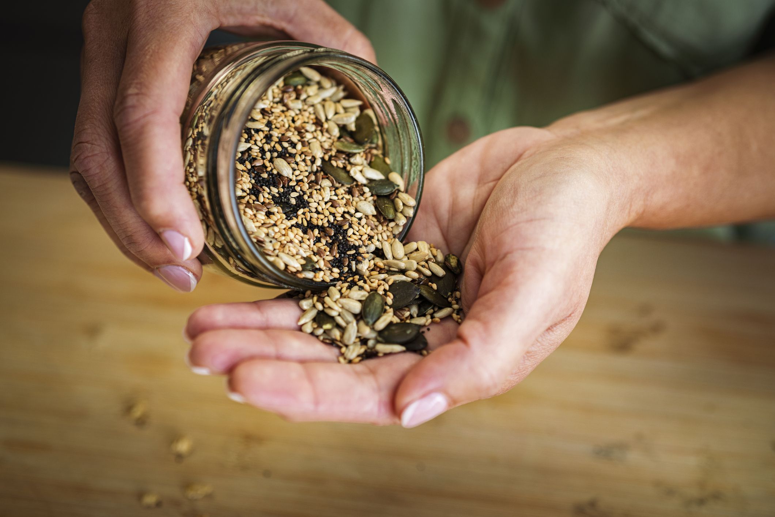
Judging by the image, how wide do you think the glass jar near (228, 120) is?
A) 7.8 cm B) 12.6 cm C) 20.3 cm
A) 7.8 cm
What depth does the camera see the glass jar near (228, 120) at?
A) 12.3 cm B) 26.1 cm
B) 26.1 cm
